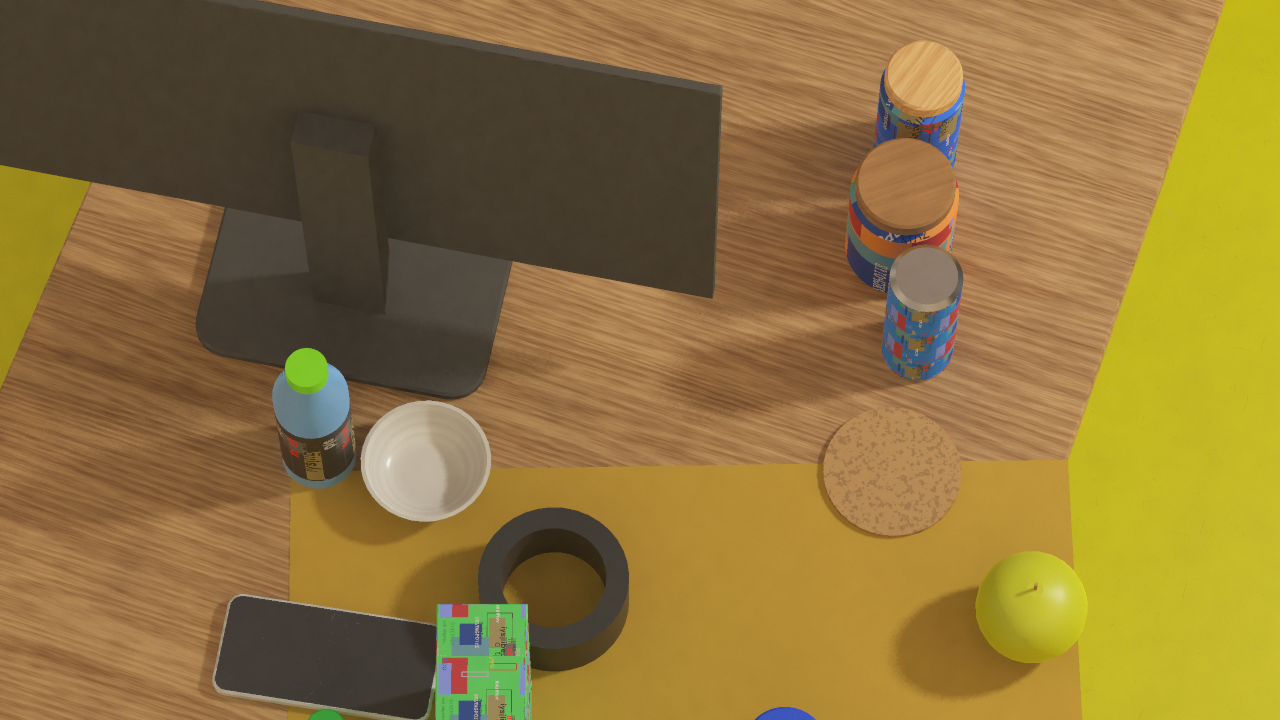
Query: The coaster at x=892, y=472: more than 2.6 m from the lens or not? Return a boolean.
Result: True
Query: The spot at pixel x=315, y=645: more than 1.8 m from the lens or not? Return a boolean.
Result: True
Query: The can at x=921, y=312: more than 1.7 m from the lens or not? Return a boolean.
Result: True
